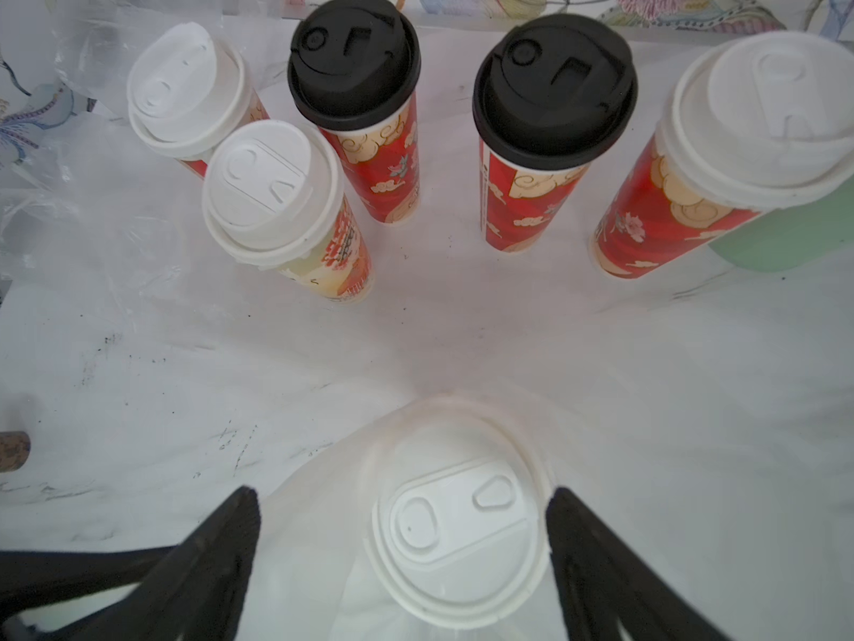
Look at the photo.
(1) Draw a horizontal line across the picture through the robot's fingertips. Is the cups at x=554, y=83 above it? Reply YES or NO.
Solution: YES.
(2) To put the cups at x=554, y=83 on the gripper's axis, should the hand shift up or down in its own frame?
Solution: Up.
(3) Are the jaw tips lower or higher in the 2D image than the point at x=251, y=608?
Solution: Higher.
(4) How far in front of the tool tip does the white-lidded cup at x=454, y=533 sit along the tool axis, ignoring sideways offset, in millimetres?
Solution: Roughly 31 mm.
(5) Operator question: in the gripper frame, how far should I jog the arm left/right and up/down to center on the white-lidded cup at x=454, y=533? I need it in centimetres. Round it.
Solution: Right: 2 cm, down: 6 cm.
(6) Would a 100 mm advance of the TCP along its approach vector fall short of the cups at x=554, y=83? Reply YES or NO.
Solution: YES.
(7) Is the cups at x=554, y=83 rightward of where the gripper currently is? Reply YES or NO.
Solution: YES.
